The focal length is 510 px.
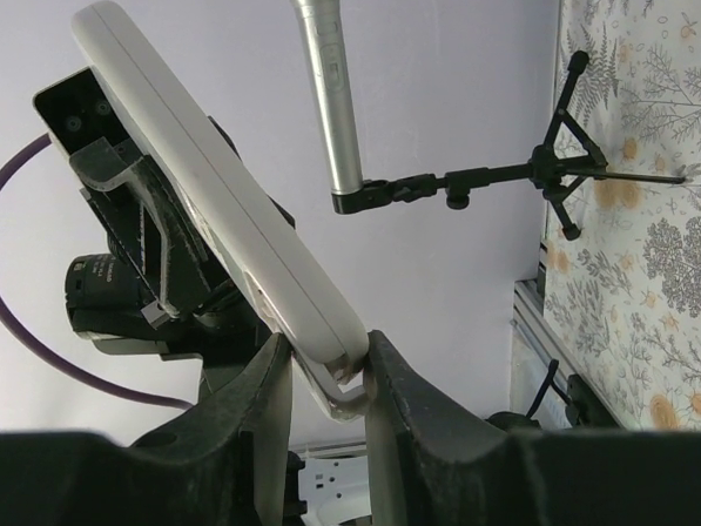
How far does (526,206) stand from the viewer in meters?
0.754

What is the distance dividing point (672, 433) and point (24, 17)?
0.767 meters

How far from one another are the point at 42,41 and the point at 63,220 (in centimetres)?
23.8

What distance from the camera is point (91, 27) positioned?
0.144m

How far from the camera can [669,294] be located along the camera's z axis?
427 mm

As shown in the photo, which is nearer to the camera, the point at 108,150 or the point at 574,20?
the point at 108,150

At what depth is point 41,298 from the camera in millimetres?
771

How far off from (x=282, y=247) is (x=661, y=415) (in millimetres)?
463

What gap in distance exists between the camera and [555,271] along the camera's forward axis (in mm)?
649

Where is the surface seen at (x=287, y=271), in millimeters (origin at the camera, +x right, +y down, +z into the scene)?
(-16, 2, 129)

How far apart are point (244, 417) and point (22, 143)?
747 mm

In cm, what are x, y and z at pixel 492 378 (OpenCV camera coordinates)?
(24.8, 20.4, 89.7)

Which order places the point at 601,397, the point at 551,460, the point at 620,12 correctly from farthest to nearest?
the point at 601,397 > the point at 620,12 > the point at 551,460

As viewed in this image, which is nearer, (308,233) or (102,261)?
(102,261)

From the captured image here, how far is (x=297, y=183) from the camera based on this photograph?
2.346ft

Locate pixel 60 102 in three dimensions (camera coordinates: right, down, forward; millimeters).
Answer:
(-154, -85, 263)

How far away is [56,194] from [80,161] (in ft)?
1.787

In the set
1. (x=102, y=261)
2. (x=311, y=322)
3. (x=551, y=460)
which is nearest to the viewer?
(x=551, y=460)

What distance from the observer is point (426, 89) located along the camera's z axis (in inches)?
26.41

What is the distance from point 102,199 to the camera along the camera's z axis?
9.25 inches

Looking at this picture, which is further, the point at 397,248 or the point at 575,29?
the point at 397,248

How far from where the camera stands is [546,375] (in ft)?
2.290

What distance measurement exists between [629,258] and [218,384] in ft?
1.273
